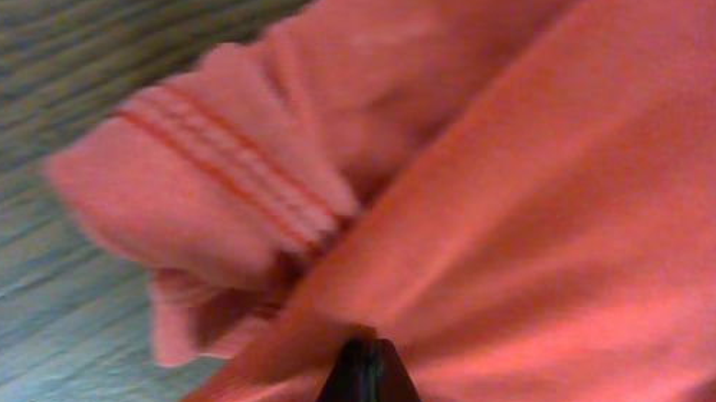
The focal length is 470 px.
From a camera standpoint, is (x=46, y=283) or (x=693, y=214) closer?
(x=46, y=283)

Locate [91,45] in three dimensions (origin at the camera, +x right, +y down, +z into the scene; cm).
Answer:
(-4.9, -2.9, 8.6)

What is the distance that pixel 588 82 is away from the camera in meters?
0.11

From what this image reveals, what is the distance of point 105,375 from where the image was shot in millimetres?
104

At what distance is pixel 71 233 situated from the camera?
3.70 inches

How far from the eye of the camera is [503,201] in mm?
108

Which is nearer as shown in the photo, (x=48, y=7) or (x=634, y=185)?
(x=48, y=7)

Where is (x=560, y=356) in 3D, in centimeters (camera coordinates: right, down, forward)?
(5.2, 4.0, 11.9)

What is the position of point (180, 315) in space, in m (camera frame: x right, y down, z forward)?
(-0.036, 0.023, 0.097)

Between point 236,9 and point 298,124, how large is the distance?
2.5 centimetres

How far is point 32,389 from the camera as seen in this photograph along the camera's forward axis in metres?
0.10

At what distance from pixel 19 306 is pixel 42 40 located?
0.170 feet

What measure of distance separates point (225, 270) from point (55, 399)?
0.05 metres

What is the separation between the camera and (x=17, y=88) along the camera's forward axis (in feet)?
0.28

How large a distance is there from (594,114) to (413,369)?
7.6 centimetres

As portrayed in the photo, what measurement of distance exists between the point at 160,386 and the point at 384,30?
0.10 metres

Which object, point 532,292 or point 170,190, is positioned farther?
point 532,292

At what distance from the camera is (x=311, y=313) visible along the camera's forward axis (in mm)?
99

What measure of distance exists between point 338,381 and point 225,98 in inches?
2.20

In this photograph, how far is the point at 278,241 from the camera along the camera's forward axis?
0.316 ft

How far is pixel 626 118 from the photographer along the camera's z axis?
116 mm
